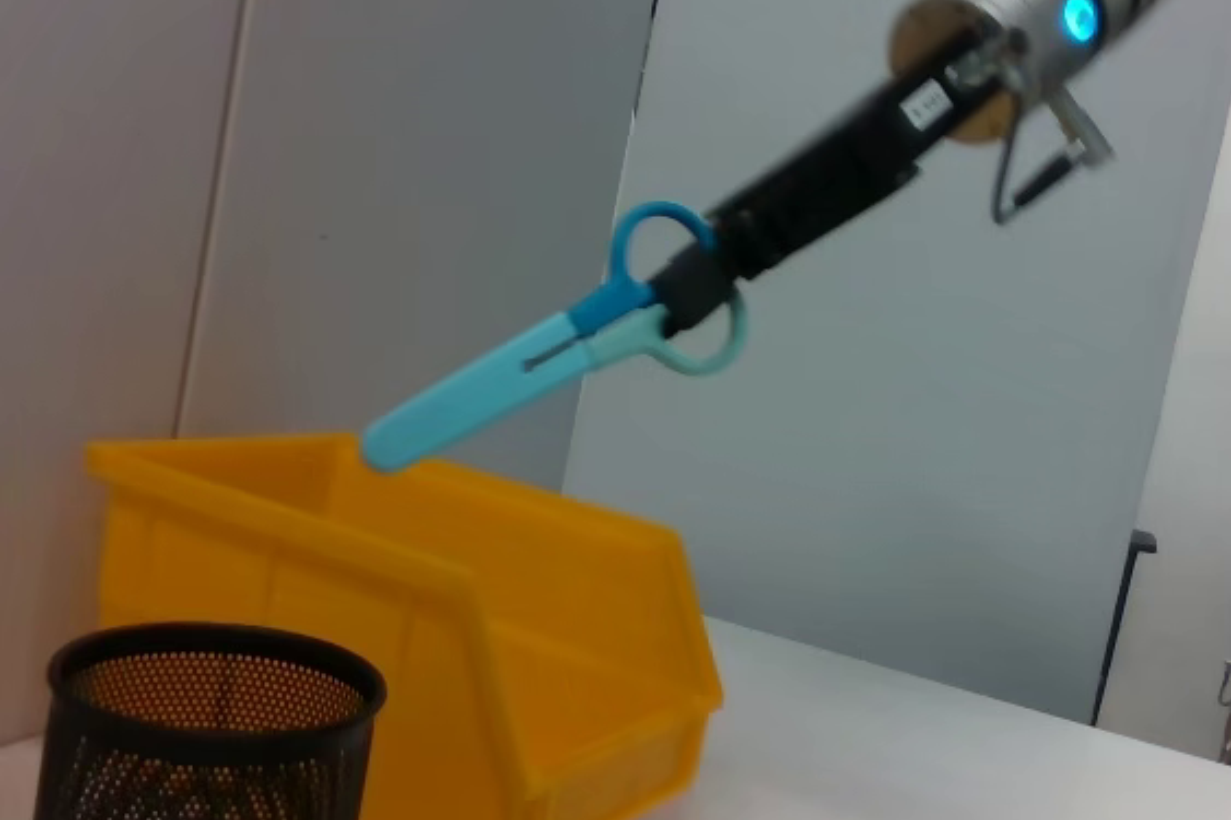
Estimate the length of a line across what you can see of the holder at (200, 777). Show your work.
True size ≈ 7.7 cm
Edges: (42, 754), (364, 786)
Size in the image = √((364 - 42)² + (786 - 754)²) = 324 px
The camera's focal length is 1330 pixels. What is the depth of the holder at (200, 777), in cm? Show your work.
Distance from the camera = focal length × true size / size in the image = 1330 × 7.7 / 324 = 31.6 cm
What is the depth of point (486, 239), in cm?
76.2
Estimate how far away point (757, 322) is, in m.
0.920
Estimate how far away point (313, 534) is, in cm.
45.5
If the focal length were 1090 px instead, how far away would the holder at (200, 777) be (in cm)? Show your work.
Distance from the camera = focal length × true size / size in the image = 1090 × 7.7 / 324 = 25.9 cm
